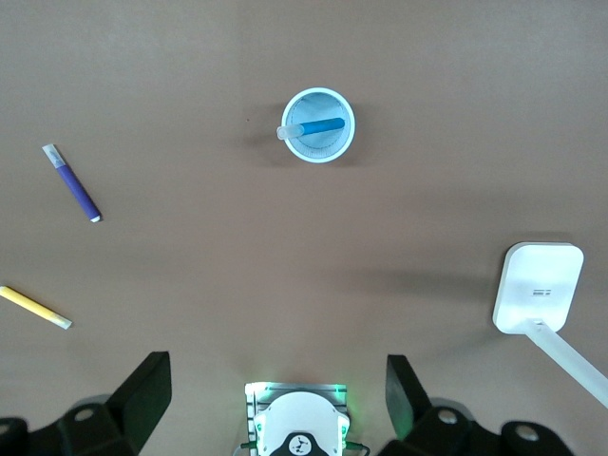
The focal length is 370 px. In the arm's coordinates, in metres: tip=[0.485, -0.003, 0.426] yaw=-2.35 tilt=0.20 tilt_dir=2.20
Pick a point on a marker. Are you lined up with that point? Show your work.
Marker: pixel (313, 127)
Going straight down, the gripper lands at: (305, 182)
Error right in the image ≈ 0.013 m
Error up in the image ≈ 0.085 m
Image right, in the arm's axes = (cos(yaw), sin(yaw)) = (cos(-2.35), sin(-2.35)) = (-0.703, -0.711)
Image up, in the arm's axes = (-sin(yaw), cos(yaw)) = (0.711, -0.703)
Move = error right × image right + error up × image up = 0.013 × (-0.703, -0.711) + 0.085 × (0.711, -0.703) = (0.051, -0.069) m
Target = tip + move = (0.485, -0.003) + (0.051, -0.069) = (0.536, -0.072) m
Length of the move = √(0.051² + (-0.069)²) = 0.086 m
Lined up (within 0.02 m)? 0.086 ≥ 0.02, so no
